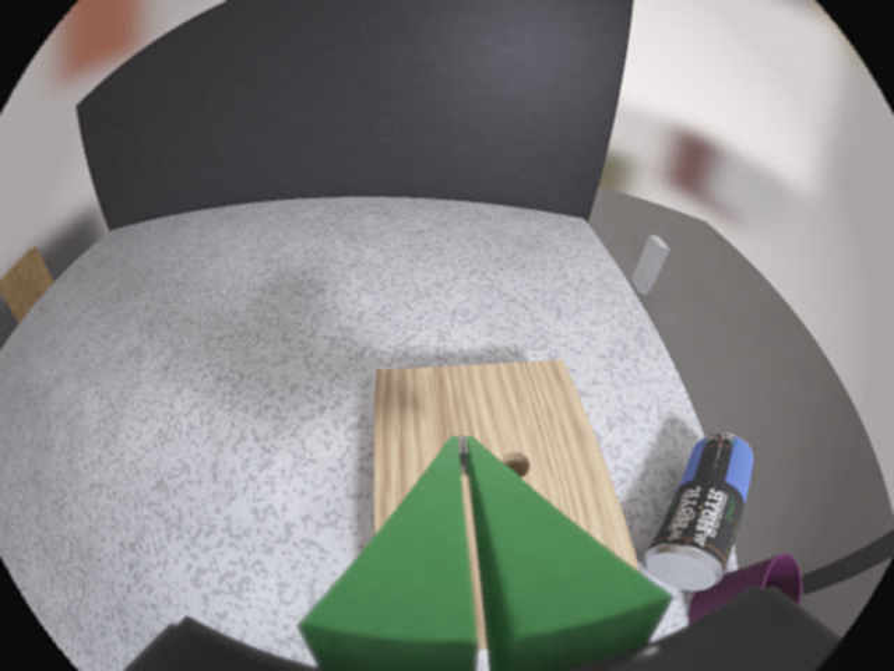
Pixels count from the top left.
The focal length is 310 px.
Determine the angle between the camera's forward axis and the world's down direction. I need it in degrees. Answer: 45
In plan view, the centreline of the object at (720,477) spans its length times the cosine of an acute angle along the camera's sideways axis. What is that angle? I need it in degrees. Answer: 43
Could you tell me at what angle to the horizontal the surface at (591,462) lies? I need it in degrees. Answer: 0
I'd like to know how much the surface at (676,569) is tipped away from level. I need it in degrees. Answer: 90
